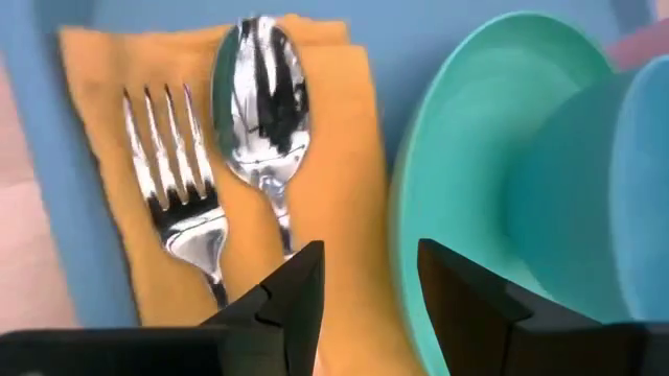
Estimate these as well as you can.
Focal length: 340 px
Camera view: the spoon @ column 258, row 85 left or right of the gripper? left
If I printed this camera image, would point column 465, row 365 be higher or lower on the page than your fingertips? lower
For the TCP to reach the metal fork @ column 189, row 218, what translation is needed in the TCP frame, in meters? left: 0.063 m, up: 0.004 m, forward: 0.014 m
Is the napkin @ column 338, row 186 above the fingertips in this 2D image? yes
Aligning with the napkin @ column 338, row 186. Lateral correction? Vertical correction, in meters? left: 0.010 m, up: 0.004 m
